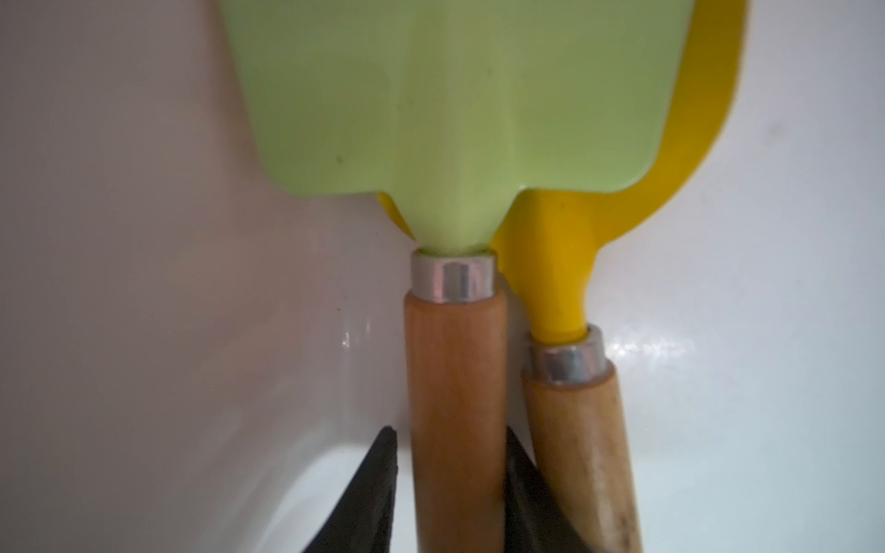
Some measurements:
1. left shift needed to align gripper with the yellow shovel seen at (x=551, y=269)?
No.
